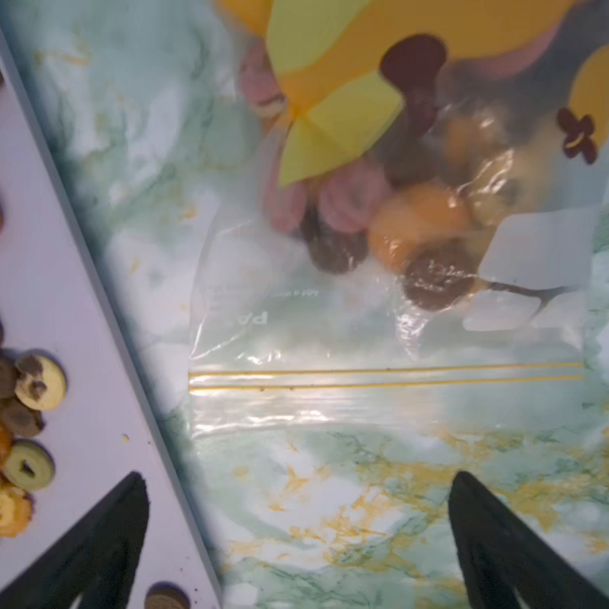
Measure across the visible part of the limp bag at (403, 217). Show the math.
True span ≈ 17.4 cm
Edge pixels: (216, 217), (597, 217)
Span in the image = 597 − 216 = 381 px
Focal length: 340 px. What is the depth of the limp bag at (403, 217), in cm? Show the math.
Distance = focal length × true span ÷ span in the image = 340 × 17.4 ÷ 381 = 15.5 cm
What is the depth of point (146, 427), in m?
0.181
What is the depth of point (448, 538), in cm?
19.4
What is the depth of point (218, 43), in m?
0.149
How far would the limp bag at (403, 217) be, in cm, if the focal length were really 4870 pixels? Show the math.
Distance = focal length × true span ÷ span in the image = 4870 × 17.4 ÷ 381 = 222.4 cm
